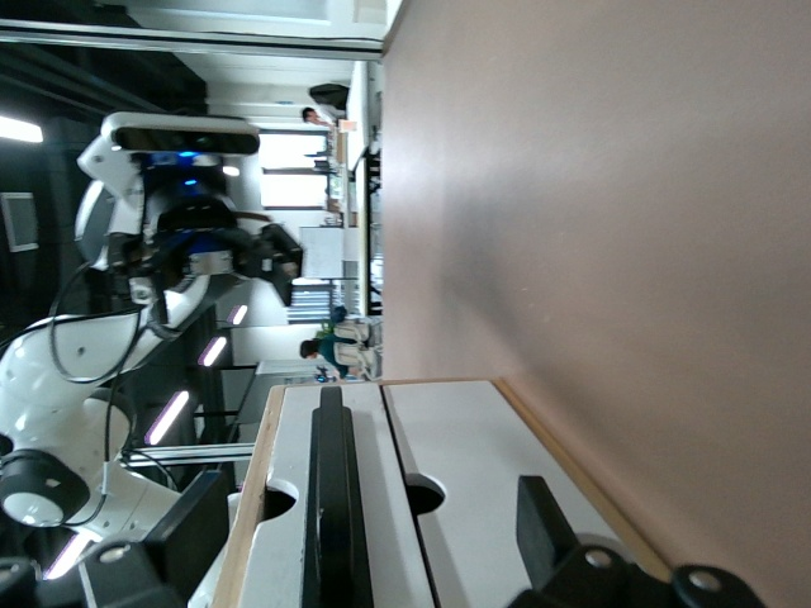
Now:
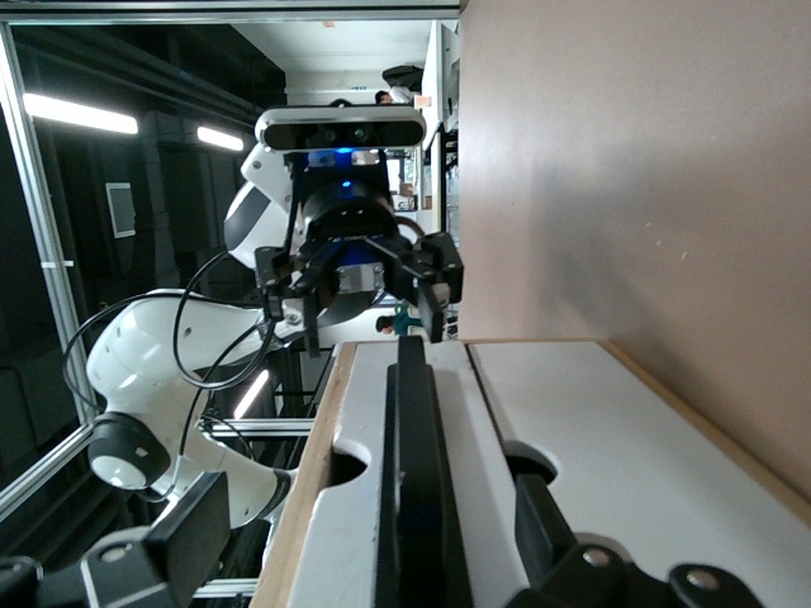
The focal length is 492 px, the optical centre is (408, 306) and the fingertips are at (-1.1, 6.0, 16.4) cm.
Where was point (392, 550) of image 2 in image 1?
[314, 567]
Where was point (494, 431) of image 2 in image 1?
[399, 465]
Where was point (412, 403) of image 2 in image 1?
[331, 444]
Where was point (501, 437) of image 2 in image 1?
[404, 471]
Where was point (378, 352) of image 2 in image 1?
[303, 396]
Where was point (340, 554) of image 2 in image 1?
[275, 573]
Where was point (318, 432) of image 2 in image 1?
[254, 474]
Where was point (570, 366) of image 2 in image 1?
[466, 404]
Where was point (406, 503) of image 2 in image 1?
[325, 531]
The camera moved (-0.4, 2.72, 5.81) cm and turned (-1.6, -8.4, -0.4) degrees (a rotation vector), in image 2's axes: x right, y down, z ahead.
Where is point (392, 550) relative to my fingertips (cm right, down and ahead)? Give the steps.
Same point in image 1: (314, 567)
Lens distortion: small
Corrected for the turn = (314, 567) rotated by (1.6, 8.4, 0.4) degrees = (386, 545)
Disparity in x = 386 - 392 = -6 px, too small to triangulate
Depth ~ 14.5 cm
Right of the camera = (x - centre x) * depth / focal length = (392 - 408) * 14.5 / 492 = -0.5 cm
Down from the camera = (y - centre y) * depth / focal length = (550 - 306) * 14.5 / 492 = 7.2 cm
Offset = (right, down, depth) - fingertips = (-0.5, 7.2, 14.5) - (-1.1, 6.0, 16.4) = (0.6, 1.2, -1.9) cm
Between the fingers? maybe
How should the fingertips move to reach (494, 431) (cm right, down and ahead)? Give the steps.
Same point in image 1: (399, 465)
Lens distortion: small
Corrected for the turn = (399, 465) rotated by (1.6, 8.4, 0.4) degrees = (470, 451)
Disparity in x = 470 - 494 = -24 px
Pixels from centre = 470 - 408 = 62 px
Depth = (focal length * move right - pixels from centre * move ahead) / disparity = (492 * (-0.4) - 62 * 5.81) / (-24) = (-196.8 - 360.22) / (-24) = -557.02 / (-24) = 23.2 cm
Right of the camera = (x - centre x) * depth / focal length = (494 - 408) * 23.2 / 492 = 4.1 cm
Down from the camera = (y - centre y) * depth / focal length = (431 - 306) * 23.2 / 492 = 5.9 cm
Offset = (right, down, depth) - fingertips = (4.1, 5.9, 23.2) - (-1.1, 6.0, 16.4) = (5.2, -0.1, 6.8) cm
Between the fingers? no
